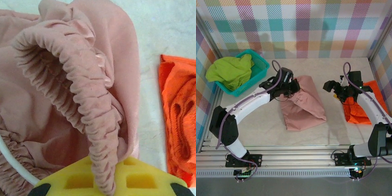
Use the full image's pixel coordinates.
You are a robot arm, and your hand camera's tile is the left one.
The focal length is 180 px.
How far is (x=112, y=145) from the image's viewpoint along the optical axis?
63mm

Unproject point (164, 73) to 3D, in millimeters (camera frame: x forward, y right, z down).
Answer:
(400, 153, -56)

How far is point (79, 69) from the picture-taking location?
0.207ft

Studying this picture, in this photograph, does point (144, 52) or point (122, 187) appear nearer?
point (122, 187)

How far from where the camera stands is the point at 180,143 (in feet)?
1.331

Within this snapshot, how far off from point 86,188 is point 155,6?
46.2 centimetres

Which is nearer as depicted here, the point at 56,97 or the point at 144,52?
the point at 56,97

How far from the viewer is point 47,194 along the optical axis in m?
0.058

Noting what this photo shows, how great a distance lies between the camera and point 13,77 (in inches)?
6.93

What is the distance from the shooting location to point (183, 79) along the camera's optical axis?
1.419ft

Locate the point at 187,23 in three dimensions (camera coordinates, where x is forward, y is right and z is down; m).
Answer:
(0.500, 0.261, -0.216)

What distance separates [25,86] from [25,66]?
0.093 meters

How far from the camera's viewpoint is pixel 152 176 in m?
0.067

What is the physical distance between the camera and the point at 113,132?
0.215 ft

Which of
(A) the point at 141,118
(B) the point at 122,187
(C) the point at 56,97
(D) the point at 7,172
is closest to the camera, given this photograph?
(B) the point at 122,187

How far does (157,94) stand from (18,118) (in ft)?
1.028

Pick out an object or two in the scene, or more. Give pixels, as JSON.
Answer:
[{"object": "elastic waistband", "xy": [79, 109]}]

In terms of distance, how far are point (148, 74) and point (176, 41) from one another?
15.3 cm
